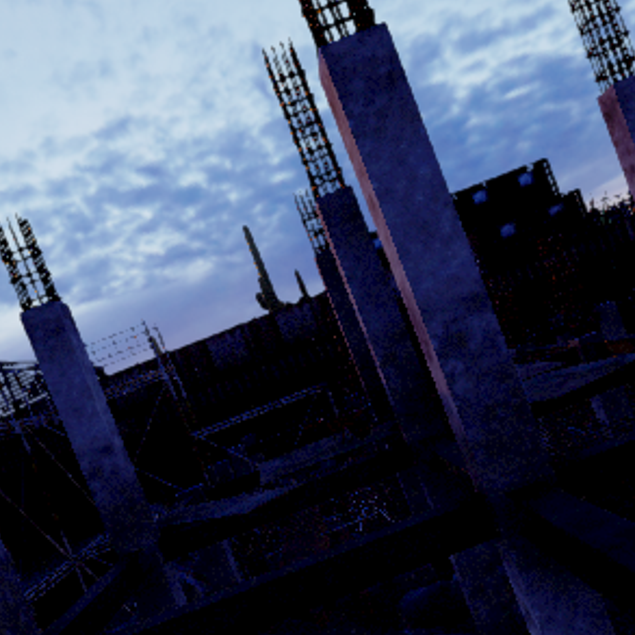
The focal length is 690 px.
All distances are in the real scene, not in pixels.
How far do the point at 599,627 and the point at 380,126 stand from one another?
478 cm

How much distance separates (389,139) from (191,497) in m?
11.4

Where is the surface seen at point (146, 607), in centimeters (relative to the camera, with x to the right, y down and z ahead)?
(-273, 465, 1061)

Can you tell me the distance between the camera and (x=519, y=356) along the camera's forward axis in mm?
21039

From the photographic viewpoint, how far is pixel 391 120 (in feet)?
20.3

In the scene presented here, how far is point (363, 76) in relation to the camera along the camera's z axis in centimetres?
623

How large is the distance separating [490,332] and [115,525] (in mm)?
7371

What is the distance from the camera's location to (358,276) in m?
11.1

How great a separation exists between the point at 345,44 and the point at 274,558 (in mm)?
22001

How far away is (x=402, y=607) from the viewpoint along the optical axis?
1548 cm

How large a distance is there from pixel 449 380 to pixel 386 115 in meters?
2.33

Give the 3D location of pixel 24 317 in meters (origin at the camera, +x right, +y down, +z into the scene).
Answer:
(-4.58, 0.04, 11.02)

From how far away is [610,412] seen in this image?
15938 millimetres

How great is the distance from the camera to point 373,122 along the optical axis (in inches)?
244

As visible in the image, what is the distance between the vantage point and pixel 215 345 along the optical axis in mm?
38092

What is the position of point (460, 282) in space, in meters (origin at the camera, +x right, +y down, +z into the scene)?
(1.24, -0.28, 6.08)

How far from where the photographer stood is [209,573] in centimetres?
1552

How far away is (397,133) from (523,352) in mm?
16105
